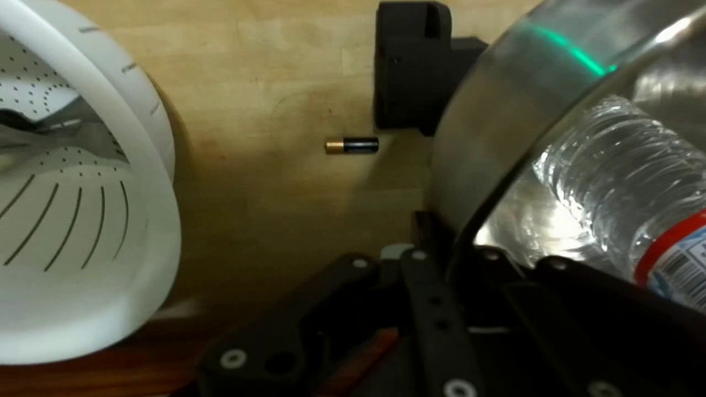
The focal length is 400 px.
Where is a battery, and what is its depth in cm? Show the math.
Location: (354, 145)
Edge pixels: (323, 146), (379, 145)
Apparent size = √((379 − 323)² + (146 − 145)²) = 56 px
True size ≈ 5.2 cm
Distance = focal length × true size ÷ apparent size = 400 × 5.2 ÷ 56 = 37.1 cm
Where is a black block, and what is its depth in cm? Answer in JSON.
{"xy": [411, 71], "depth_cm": 33.0}
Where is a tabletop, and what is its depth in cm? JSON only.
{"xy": [264, 99], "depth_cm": 35.9}
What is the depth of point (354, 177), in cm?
40.8
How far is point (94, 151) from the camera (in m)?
0.28
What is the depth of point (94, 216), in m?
0.36
